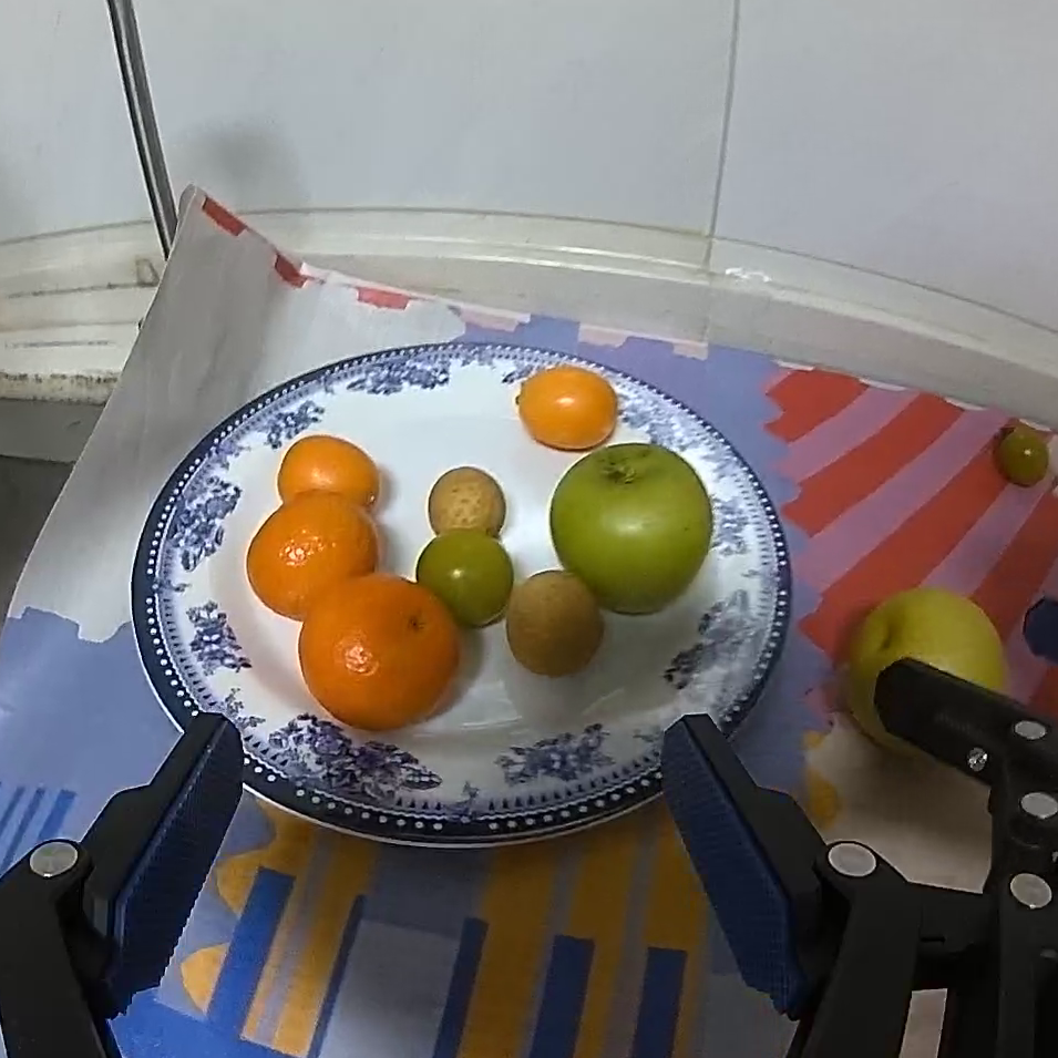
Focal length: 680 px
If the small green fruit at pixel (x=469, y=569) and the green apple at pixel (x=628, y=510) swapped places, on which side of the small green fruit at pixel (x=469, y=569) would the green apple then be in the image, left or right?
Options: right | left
left
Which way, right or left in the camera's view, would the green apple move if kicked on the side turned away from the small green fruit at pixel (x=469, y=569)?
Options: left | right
left
